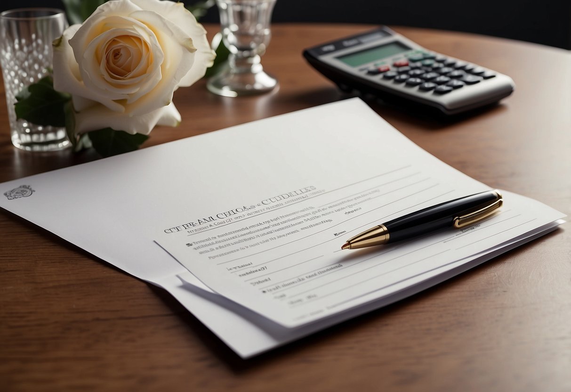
What's the camera depth reading for the calculator @ (407,72)? -> 0.686 metres.
From where this photo was taken, how far away is the calculator keypad @ (431,73)? -> 0.680 metres.
Depth to the pen clip @ (477,215), please. -> 0.504 metres.
